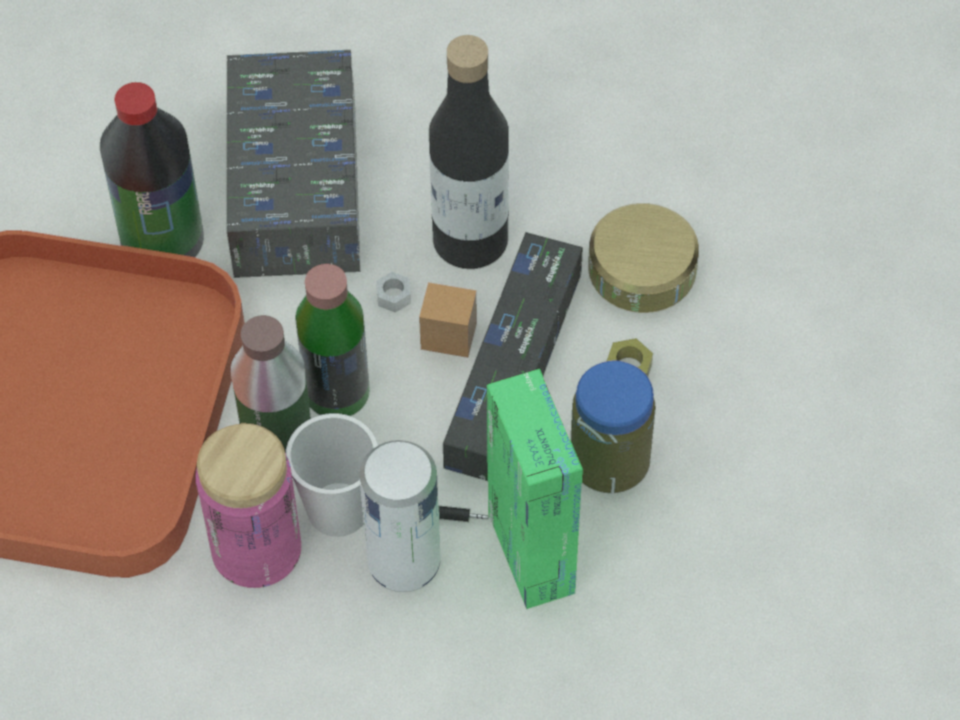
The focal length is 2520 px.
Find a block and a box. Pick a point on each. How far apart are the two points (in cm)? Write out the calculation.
Block: at (448, 319), depth ~ 188.5 cm
Box: at (514, 341), depth ~ 188.2 cm
Difference in the image plane ~ 5.2 cm
Depth difference = 188.5 - 188.2 = 0.3 cm
Straight-line distance = sqrt(difference in the image plane**2 + depth difference**2) = sqrt(5.2**2 + 0.3**2) = 5.2 cm
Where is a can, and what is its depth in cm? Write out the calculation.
Location: (401, 515)
Edge pixels: (363, 518), (438, 513)
Size in pixels = sqrt((438 - 363)**2 + (518 - 513)**2) = 75 px
Real size ~ 5.2 cm
Depth = focal length * real size / size in pixels = 2520 * 5.2 / 75 = 174.7 cm
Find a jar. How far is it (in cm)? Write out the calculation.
Location: (248, 505)
Edge pixels: (203, 514), (294, 496)
Size in pixels = sqrt((294 - 203)**2 + (514 - 496)**2) = 93 px
Real size ~ 6.3 cm
Depth = focal length * real size / size in pixels = 2520 * 6.3 / 93 = 170.7 cm
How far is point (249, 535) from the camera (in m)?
1.74
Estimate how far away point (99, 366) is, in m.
1.92
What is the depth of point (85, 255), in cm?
195.1
